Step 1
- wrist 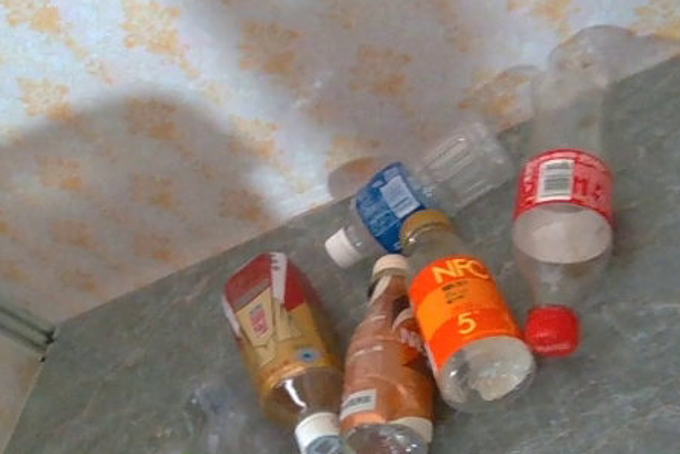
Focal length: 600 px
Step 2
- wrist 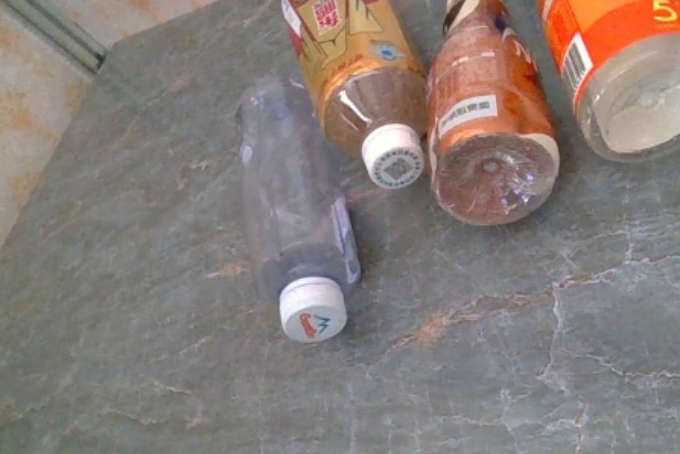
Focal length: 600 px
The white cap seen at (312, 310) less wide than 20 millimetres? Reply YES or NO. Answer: NO.
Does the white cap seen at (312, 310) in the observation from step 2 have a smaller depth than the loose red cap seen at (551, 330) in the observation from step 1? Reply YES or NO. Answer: YES.
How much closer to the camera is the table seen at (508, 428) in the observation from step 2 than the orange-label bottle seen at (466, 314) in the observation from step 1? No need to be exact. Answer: 104 millimetres.
